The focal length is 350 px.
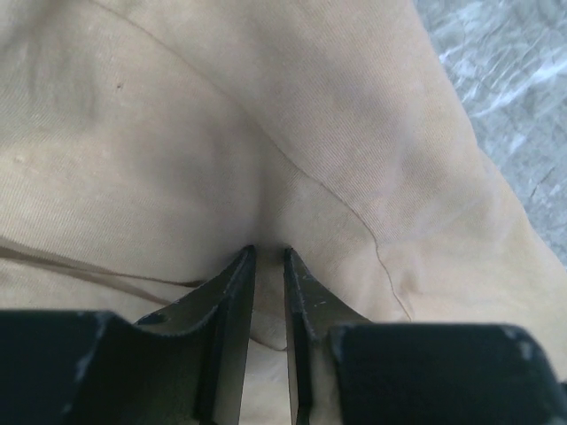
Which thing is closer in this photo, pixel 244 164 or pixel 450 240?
pixel 244 164

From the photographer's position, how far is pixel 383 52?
12.1cm

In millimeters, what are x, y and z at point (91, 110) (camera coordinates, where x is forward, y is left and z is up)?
(111, 61, 34)

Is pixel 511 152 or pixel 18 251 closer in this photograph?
pixel 18 251

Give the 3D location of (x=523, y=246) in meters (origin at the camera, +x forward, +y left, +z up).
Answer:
(0.203, -0.142, -0.019)

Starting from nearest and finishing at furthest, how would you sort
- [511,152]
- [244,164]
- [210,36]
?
[210,36] → [244,164] → [511,152]

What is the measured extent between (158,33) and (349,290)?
0.13m

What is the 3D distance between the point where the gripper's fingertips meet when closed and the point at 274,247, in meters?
0.005

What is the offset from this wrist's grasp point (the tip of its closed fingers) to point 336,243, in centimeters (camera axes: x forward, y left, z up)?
(0.7, -3.0, 0.5)

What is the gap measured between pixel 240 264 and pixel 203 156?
42mm

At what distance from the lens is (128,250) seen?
13.2 cm

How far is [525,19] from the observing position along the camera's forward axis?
0.15 meters

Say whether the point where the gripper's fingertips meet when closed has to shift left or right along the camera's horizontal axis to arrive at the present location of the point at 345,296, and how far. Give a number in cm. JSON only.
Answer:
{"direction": "right", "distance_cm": 3.7}

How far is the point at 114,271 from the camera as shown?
0.14m

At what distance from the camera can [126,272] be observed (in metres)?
0.14

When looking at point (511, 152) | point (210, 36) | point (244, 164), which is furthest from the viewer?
point (511, 152)

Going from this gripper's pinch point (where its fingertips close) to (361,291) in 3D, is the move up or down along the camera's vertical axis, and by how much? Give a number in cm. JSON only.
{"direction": "down", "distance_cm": 2.1}

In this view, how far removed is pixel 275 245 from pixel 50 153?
9.0 centimetres

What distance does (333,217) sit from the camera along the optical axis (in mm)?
150

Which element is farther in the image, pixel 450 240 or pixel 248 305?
pixel 450 240

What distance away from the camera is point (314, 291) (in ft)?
0.32

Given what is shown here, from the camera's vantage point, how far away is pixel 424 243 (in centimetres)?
17.8

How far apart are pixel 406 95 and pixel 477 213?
8.2 centimetres

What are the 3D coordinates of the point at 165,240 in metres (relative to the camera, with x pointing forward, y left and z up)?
(0.135, 0.046, -0.010)

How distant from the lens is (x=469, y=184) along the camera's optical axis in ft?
0.53

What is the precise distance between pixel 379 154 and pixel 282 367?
12.5cm

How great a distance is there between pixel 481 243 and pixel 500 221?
15mm
